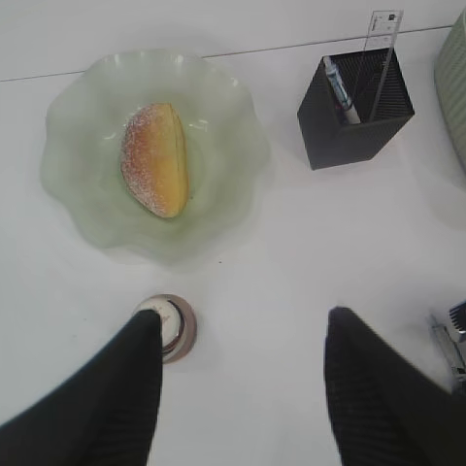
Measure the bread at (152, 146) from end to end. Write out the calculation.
Actual span ~ 11.0 cm
Opposite edges: (149, 104), (157, 215)
Apparent span = sqrt((157 - 149)**2 + (215 - 104)**2) = 111 px
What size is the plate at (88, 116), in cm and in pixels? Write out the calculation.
Actual span ~ 20.7 cm
Opposite edges: (46, 131), (257, 173)
Apparent span = sqrt((257 - 46)**2 + (173 - 131)**2) = 215 px
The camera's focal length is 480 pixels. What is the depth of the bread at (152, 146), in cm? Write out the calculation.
Distance = focal length * actual span / apparent span = 480 * 11.0 / 111 = 47.6 cm
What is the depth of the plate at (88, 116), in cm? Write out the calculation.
Distance = focal length * actual span / apparent span = 480 * 20.7 / 215 = 46.2 cm
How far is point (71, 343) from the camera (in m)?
0.46
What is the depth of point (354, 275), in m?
0.50
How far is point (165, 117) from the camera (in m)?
0.47
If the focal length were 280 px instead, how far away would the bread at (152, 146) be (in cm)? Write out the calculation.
Distance = focal length * actual span / apparent span = 280 * 11.0 / 111 = 27.7 cm
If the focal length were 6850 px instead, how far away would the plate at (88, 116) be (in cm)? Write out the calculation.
Distance = focal length * actual span / apparent span = 6850 * 20.7 / 215 = 659.5 cm
